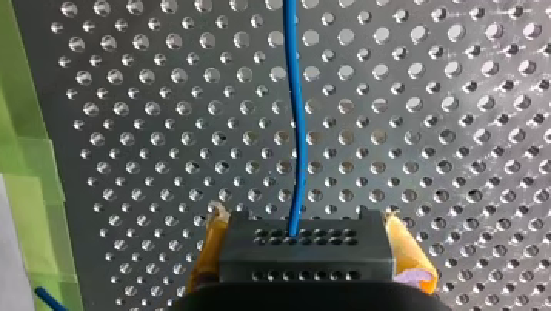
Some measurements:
> Looking at this photo, what's the depth of the spot at (85, 250)? No need to be exact. Answer in a sentence.
I'd say 344 mm.
> Tell me: the spot at (19, 150) or the spot at (502, 43), which is nearer the camera? Tell me briefly.
The spot at (502, 43), by the look of it.
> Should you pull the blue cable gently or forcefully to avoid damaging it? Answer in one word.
Gently
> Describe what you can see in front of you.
A blue cable runs down across a metal surface perforated with round holes, ending between the dark grey parts of your gripper at the bottom. Pieces of yellow-orange material stick out on either side of the gripper. Green tape runs along the left edge, and a short bit of blue cable shows in the bottom left corner.
> Which is at less depth: the point near (308, 254) or the spot at (79, 225)? Answer in a sentence.
That's the point near (308, 254).
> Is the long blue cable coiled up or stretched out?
It is stretched out, with only a slight bend.
> Estimate the true distance between the point near (308, 254) and the spot at (388, 165). No need to be exact. Tell me briefly.
About 192 mm apart.
